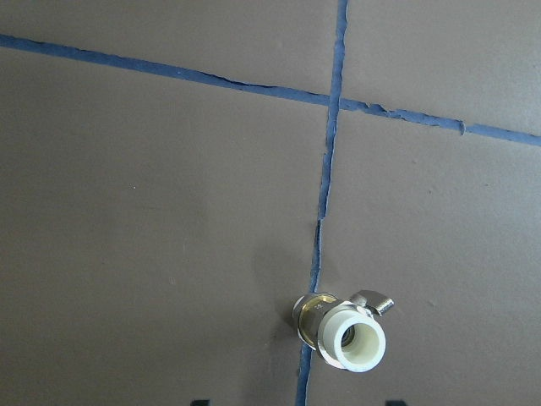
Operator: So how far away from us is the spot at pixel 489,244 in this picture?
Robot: About 0.359 m
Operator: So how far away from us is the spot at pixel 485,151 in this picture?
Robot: About 0.367 m
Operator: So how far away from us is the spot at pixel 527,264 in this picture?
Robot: About 0.363 m
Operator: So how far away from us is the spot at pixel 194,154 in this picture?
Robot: About 0.321 m
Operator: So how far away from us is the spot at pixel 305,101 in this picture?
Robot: About 0.342 m
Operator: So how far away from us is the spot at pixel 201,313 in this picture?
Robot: About 0.310 m
